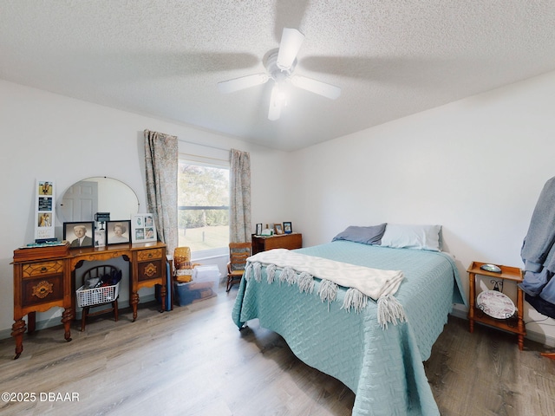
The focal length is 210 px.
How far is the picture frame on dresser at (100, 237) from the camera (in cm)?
235.6
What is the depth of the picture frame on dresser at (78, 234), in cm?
229.5
